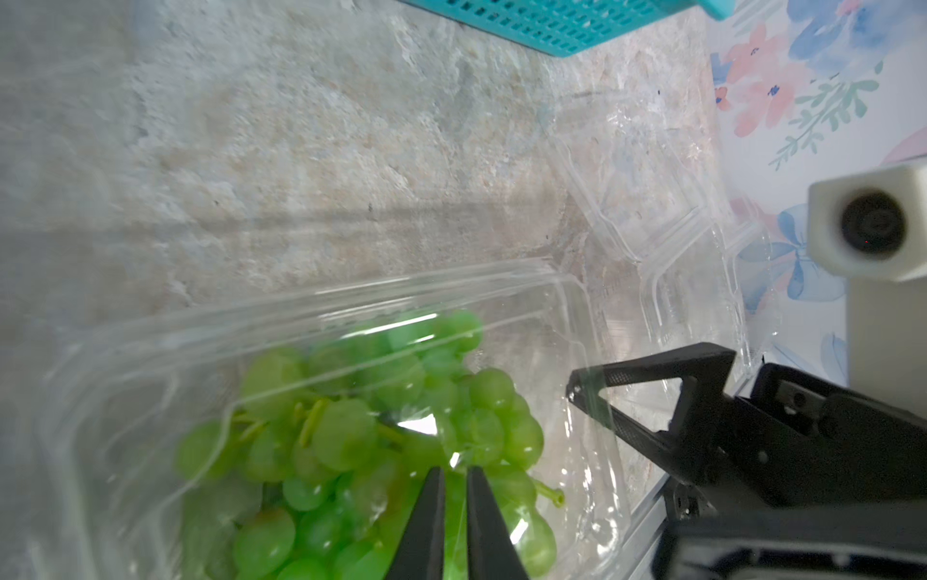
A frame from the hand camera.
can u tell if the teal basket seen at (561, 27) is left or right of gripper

right

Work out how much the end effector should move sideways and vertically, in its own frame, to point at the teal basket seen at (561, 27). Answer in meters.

0.07 m to the right / 0.14 m up

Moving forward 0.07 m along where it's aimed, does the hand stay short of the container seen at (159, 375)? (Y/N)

N

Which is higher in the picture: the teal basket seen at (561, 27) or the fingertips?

the teal basket seen at (561, 27)

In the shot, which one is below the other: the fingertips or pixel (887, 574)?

pixel (887, 574)

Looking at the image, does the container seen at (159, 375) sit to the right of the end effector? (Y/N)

N

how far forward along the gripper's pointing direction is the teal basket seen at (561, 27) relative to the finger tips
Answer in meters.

0.21 m

